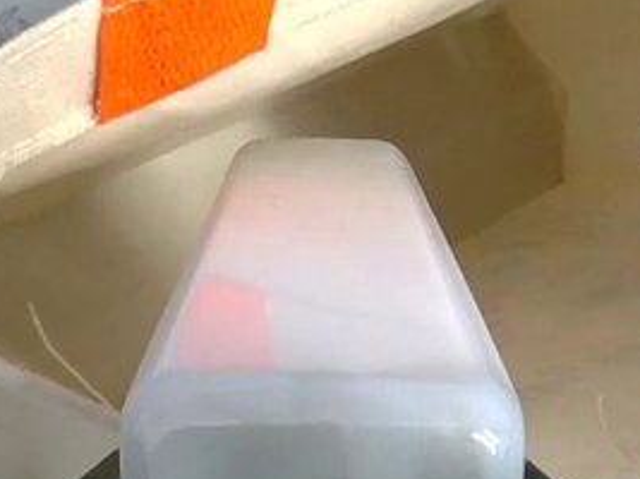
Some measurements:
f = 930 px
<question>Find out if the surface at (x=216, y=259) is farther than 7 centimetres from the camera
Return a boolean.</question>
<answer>True</answer>
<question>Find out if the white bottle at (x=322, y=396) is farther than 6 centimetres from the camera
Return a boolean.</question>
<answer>True</answer>
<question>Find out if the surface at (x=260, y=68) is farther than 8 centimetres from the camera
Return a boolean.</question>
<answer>True</answer>
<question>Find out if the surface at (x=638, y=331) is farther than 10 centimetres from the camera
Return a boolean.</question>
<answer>True</answer>
